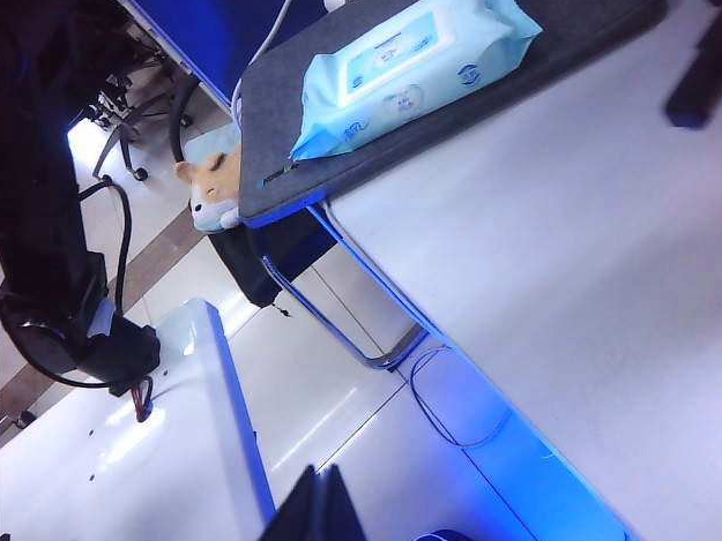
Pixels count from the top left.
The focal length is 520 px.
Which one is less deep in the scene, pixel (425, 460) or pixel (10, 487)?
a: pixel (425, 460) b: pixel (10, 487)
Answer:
b
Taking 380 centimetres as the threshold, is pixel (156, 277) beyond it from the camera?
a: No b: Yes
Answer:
a
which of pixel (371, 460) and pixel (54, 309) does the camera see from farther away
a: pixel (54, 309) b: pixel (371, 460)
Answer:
b
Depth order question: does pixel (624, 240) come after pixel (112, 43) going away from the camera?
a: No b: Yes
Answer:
a
